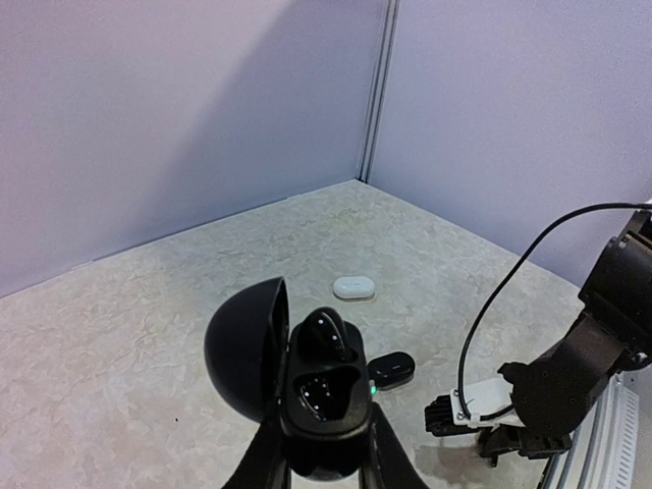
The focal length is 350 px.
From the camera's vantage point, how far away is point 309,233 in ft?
2.281

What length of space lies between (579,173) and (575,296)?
27.5 cm

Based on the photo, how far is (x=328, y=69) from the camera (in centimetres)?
76.9

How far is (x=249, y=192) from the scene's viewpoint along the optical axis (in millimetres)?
759

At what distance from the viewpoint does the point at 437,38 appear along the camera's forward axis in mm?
759

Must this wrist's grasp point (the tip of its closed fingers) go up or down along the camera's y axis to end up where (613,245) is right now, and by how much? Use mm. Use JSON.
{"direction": "up", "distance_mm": 49}

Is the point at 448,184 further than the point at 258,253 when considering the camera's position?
Yes

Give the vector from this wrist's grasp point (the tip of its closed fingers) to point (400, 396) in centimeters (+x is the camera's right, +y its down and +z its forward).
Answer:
(9.4, 13.8, 29.2)

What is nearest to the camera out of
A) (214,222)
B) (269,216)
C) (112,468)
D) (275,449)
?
(275,449)

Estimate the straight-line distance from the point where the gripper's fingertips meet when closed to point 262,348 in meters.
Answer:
0.032

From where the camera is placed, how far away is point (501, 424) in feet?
0.895

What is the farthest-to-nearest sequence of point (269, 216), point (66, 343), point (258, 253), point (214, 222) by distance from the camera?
point (269, 216) > point (214, 222) > point (258, 253) > point (66, 343)

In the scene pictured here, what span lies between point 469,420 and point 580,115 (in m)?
0.698

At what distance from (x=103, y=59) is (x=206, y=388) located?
19.37 inches

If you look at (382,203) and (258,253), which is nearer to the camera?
(258,253)

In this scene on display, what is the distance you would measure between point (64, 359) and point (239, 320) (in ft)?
1.391

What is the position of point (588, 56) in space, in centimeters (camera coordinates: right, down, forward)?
(57.2, -39.5, 52.4)

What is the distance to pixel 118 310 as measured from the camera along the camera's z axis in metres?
0.439

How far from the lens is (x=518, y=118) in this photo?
2.274ft

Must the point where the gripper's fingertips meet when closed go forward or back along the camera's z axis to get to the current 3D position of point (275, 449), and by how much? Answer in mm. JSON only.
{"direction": "back", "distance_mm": 24}

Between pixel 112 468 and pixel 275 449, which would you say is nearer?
pixel 275 449

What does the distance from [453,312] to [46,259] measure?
698 mm

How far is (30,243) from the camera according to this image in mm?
430

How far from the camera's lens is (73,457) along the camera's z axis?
243mm

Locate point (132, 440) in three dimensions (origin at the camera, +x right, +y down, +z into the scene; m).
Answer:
(-0.198, 0.209, 0.283)

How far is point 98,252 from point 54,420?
0.341 m

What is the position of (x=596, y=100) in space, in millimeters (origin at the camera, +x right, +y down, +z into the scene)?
(591, -301, 547)
